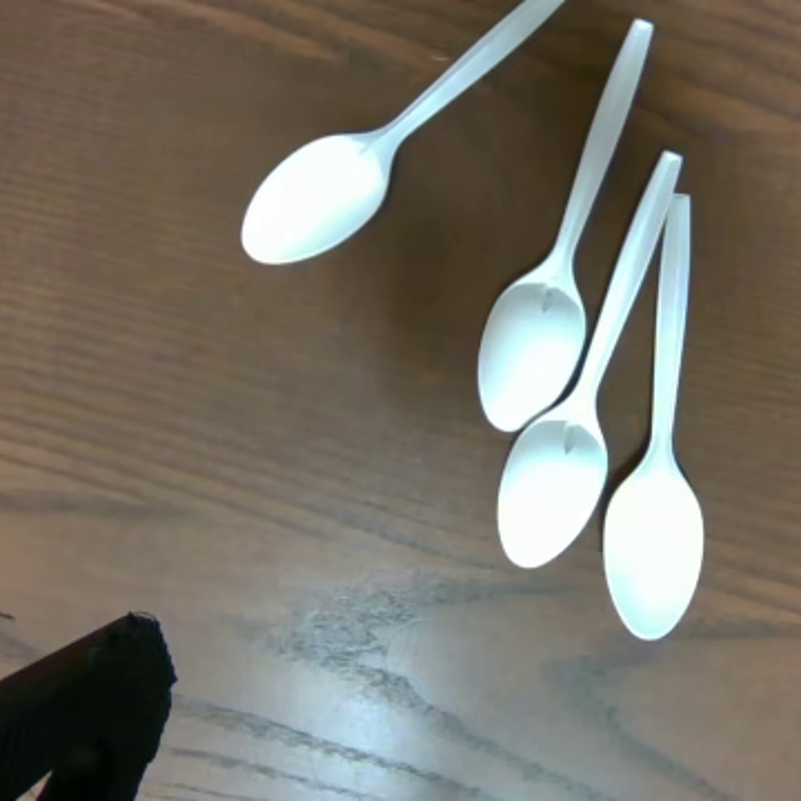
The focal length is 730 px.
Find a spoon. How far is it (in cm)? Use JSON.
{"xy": [552, 477], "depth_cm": 27.3}
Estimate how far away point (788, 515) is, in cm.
28.2
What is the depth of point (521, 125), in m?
0.283
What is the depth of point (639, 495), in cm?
27.3
